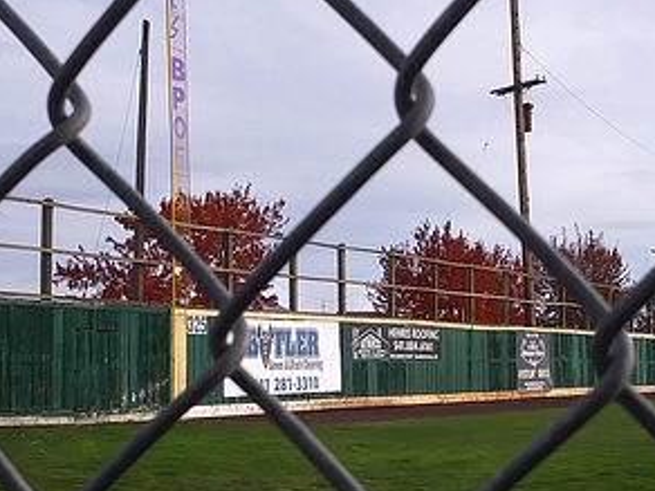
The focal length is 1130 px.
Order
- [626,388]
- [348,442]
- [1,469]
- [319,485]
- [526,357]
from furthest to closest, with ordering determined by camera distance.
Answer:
[526,357] > [348,442] > [319,485] > [1,469] > [626,388]

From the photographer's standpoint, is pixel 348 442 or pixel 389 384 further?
pixel 389 384

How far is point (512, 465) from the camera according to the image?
0.77 m

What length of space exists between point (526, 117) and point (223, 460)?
830 inches

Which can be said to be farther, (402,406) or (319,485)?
(402,406)

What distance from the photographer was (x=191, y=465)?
44.3ft

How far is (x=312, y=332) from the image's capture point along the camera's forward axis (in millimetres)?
24353

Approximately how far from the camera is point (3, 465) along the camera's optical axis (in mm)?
1051

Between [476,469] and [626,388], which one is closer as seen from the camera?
[626,388]

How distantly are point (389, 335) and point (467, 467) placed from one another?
43.0ft

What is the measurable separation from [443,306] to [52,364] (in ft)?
79.2

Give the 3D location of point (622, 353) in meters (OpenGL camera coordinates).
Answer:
(0.21, -0.08, -0.80)

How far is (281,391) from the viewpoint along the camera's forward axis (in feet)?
75.3

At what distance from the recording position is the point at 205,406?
72.6ft

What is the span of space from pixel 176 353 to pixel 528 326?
1392 cm

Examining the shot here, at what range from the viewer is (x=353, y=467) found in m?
13.4

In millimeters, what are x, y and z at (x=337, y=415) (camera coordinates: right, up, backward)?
(213, -3586, -23658)

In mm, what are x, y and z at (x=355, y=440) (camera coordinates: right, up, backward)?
(430, -2994, -17226)

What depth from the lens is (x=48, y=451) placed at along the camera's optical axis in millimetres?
14620

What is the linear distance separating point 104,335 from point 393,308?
360 inches

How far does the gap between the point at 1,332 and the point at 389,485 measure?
29.5 ft

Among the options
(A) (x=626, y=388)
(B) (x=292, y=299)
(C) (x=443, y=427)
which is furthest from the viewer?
(B) (x=292, y=299)

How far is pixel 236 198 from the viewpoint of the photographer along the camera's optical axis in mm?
38330
